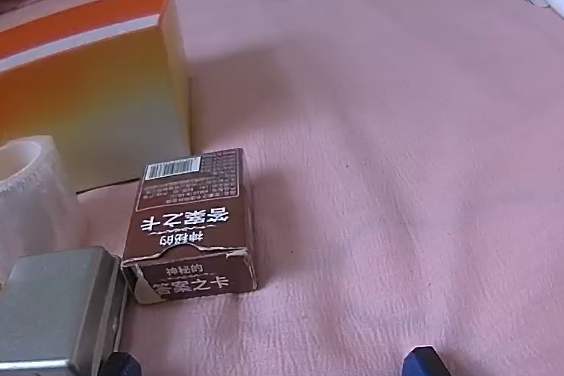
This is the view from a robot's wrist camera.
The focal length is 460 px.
If you cut the photo in half but wanted to keep the brown card box at pixel (x=189, y=225), which half would you throw away, left or right?
1) right
2) left
1

If the camera swivels sideways, in which direction, left or right, does the brown card box at pixel (x=189, y=225) get centred before it is lost?
1) left
2) right
1

